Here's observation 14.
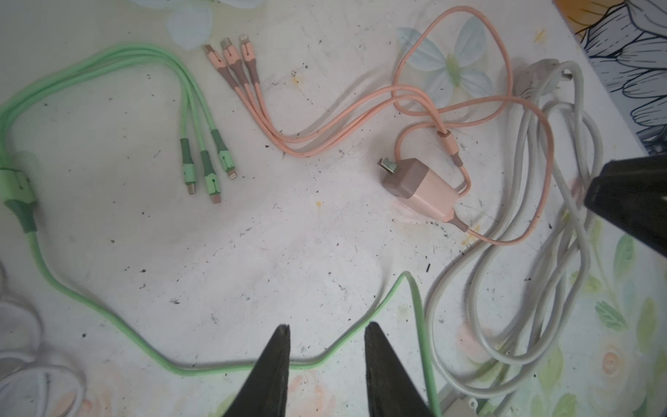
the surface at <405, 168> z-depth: 7 inches.
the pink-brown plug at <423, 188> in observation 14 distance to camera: 7 inches.
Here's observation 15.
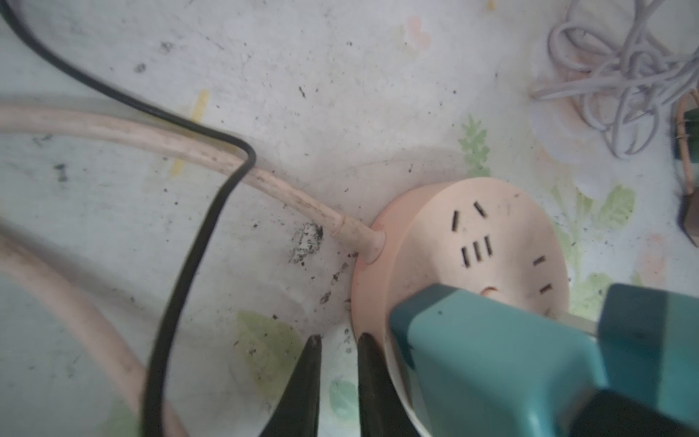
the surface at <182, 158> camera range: 4 inches.
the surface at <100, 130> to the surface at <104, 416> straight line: 3 inches.
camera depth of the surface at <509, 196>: 4 inches.
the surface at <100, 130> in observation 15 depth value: 3 inches.
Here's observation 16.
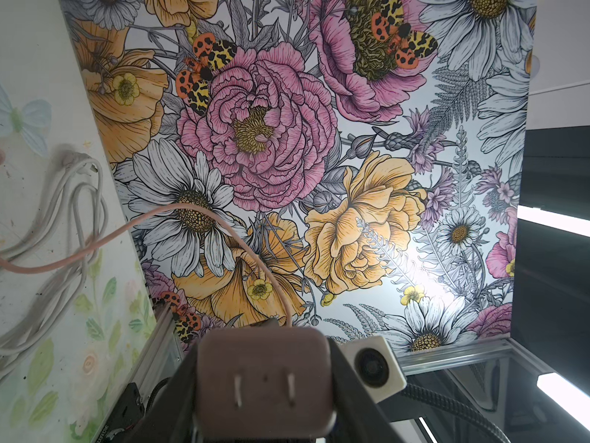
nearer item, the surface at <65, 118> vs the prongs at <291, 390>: The prongs at <291, 390>.
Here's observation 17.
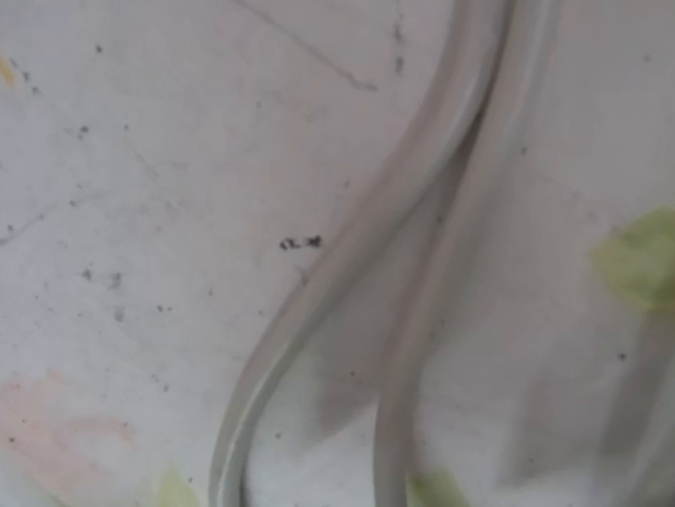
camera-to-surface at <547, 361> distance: 4 inches.
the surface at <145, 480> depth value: 5 inches.
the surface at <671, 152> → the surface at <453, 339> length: 2 inches.
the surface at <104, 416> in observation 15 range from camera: 3 inches.
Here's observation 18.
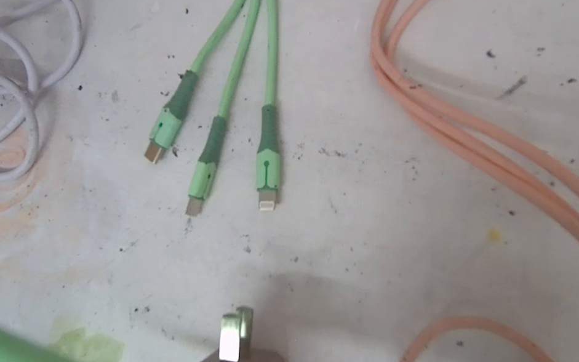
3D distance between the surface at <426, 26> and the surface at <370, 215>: 3 inches.
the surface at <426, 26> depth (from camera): 6 inches.
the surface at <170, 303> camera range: 7 inches.
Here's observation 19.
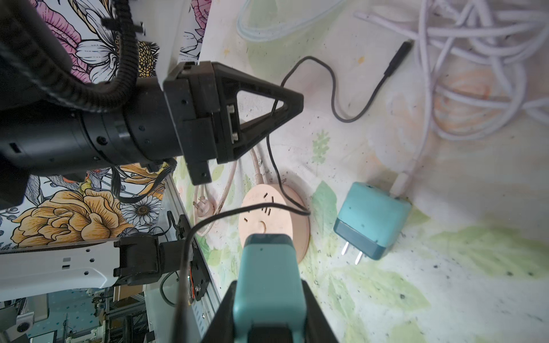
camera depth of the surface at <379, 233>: 6 inches.
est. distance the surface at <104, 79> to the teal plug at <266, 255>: 23 inches.
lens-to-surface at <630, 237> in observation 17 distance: 3 inches.
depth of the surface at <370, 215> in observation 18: 6 inches.
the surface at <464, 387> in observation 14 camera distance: 9 inches.
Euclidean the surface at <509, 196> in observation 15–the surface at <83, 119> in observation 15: 6 inches.
